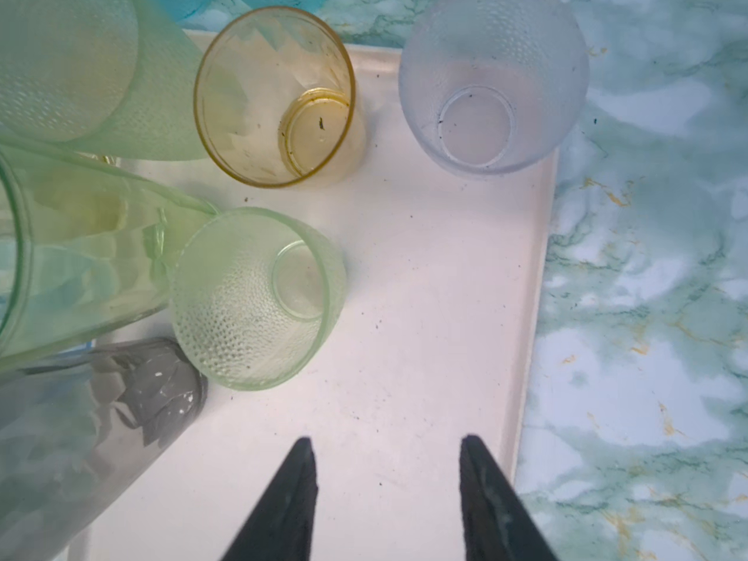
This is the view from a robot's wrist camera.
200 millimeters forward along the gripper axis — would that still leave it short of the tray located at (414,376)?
no
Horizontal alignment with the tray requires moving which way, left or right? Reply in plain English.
With the gripper as reference, the tray sits to the right.
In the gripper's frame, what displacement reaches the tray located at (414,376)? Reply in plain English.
In the end effector's own frame, reaching the tray located at (414,376) takes a move of 21 millimeters right, 91 millimeters down and 113 millimeters forward.
